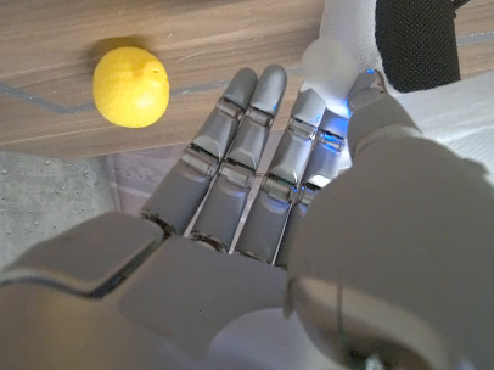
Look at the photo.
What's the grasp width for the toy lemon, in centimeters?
approximately 6.0 cm

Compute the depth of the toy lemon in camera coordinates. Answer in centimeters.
approximately 20.7 cm

